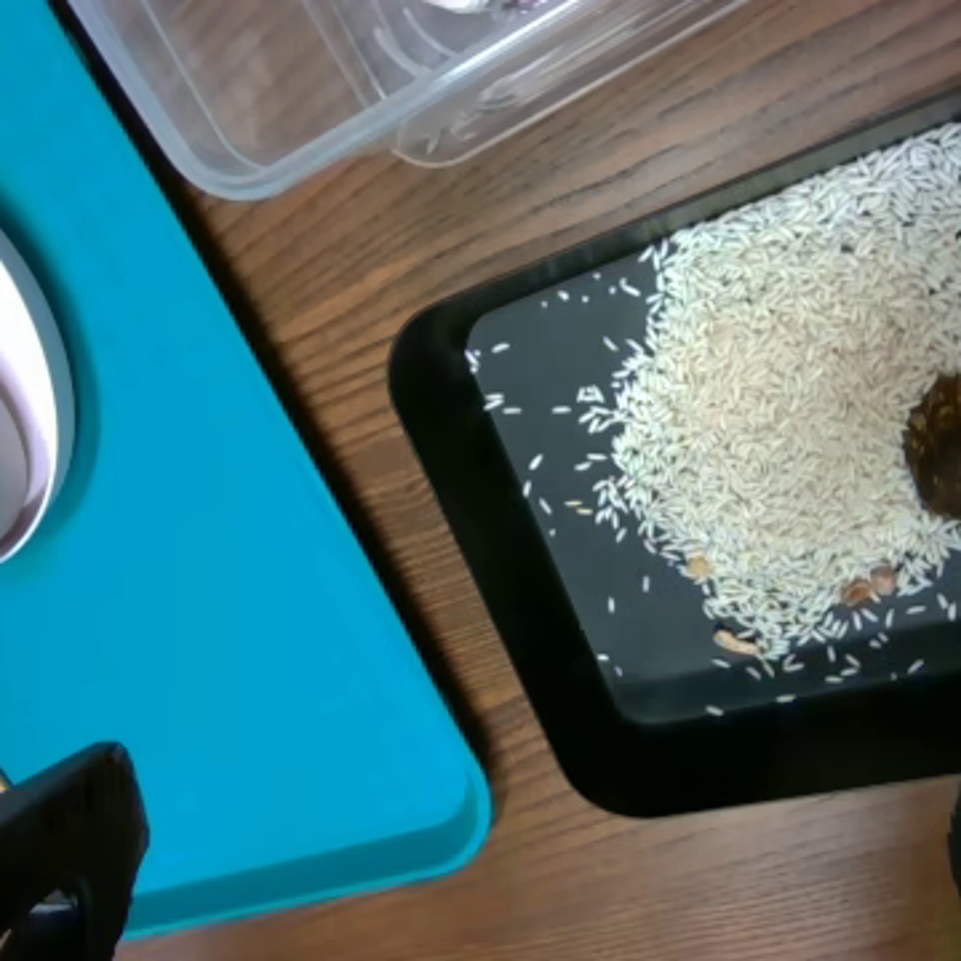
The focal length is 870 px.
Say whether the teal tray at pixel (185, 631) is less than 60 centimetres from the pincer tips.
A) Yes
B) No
A)

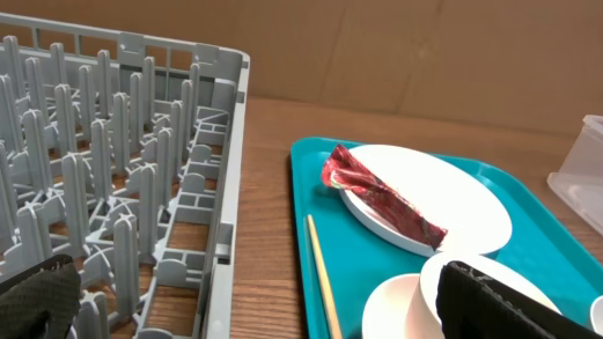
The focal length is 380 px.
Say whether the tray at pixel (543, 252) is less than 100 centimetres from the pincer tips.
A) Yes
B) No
A)

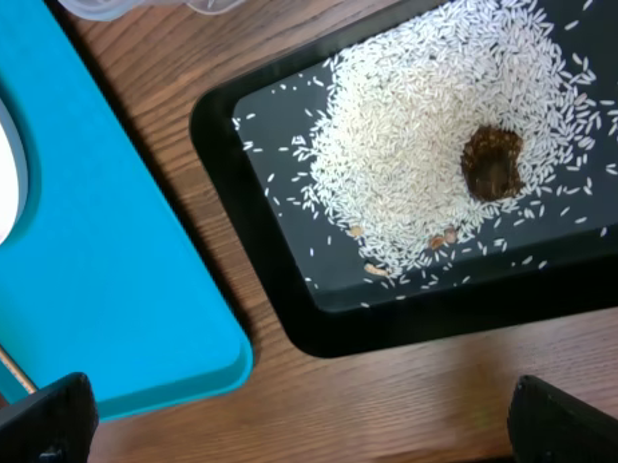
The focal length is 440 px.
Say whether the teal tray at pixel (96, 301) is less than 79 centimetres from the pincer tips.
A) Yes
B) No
A)

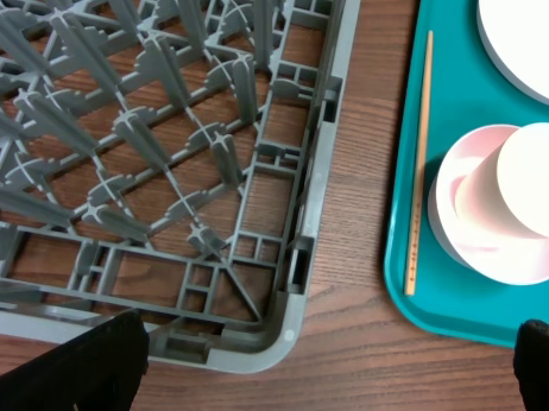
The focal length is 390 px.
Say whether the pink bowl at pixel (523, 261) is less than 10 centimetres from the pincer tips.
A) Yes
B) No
B)

